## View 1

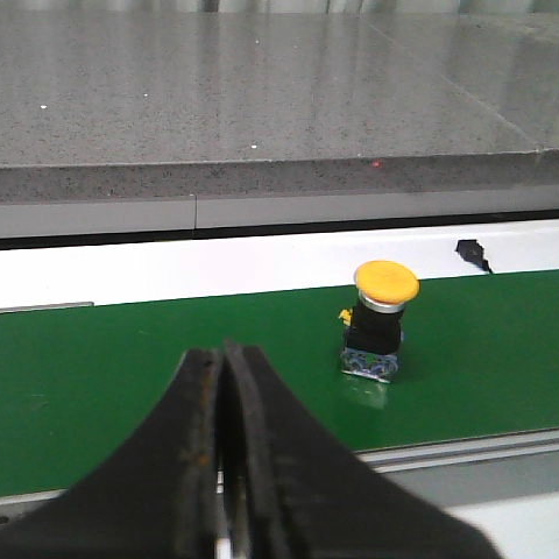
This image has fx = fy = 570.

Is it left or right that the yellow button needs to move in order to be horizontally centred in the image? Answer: Left
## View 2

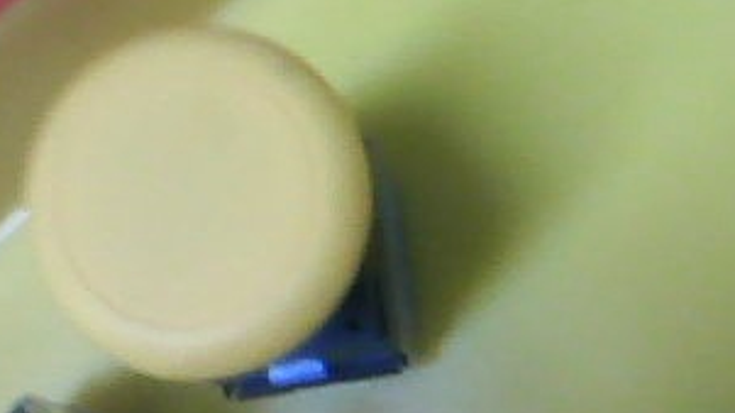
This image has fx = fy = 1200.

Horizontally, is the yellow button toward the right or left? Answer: Left
